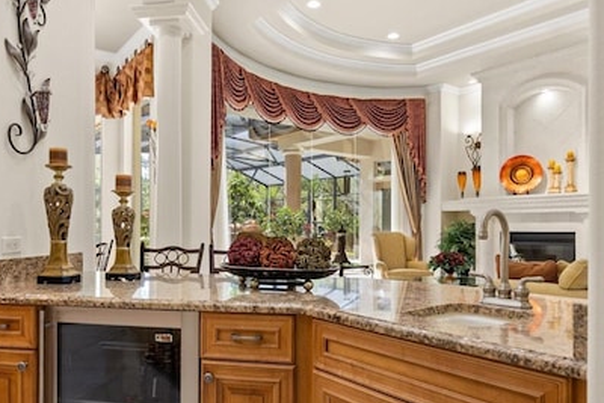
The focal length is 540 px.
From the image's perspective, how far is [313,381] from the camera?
1.65 meters

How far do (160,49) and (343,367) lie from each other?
139 inches

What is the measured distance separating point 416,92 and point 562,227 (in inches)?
118

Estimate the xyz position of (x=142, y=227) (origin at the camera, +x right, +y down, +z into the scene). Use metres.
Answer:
(-1.82, 0.30, 6.03)

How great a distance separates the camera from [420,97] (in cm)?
845

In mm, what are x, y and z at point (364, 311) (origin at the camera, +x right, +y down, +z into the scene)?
(182, 324, 1569)

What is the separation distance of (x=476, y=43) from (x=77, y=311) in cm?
645

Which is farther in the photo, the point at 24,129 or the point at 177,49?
the point at 177,49

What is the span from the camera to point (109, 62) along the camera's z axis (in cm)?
646

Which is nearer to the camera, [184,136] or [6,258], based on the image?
[6,258]

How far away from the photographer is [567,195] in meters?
6.56

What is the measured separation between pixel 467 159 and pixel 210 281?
22.1 ft

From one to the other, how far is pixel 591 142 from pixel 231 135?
19.8ft

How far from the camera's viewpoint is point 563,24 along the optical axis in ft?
20.6

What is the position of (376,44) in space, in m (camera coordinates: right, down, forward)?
(0.98, -2.07, 7.36)

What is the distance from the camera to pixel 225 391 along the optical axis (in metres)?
1.69

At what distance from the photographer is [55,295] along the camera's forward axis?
1.81m

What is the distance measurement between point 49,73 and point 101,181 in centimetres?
407

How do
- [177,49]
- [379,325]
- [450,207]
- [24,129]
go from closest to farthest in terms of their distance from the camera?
[379,325] → [24,129] → [177,49] → [450,207]

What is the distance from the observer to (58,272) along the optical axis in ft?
6.92

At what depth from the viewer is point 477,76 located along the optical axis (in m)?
7.76

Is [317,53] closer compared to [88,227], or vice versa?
[88,227]

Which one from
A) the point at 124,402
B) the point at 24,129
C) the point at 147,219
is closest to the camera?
the point at 124,402
